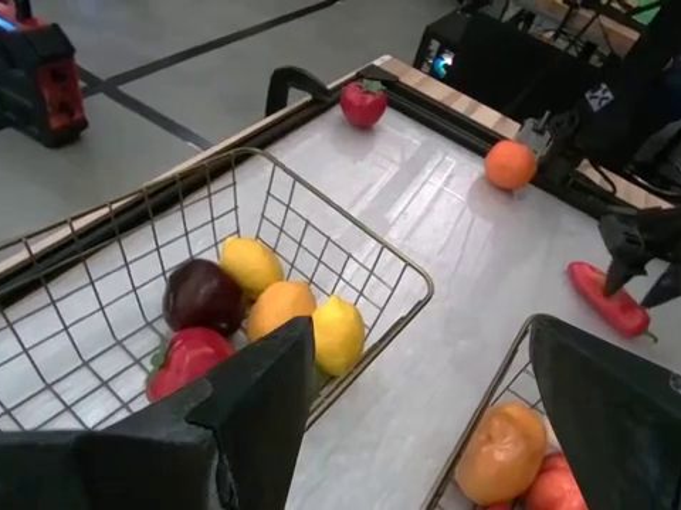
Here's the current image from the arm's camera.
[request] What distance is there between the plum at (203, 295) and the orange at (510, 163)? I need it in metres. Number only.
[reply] 0.498
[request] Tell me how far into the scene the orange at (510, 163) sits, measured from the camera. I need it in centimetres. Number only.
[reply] 69.5
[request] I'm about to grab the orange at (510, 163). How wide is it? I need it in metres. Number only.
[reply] 0.074
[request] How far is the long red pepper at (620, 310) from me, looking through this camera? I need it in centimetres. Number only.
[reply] 57.2
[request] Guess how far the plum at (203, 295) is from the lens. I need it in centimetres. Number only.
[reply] 37.8
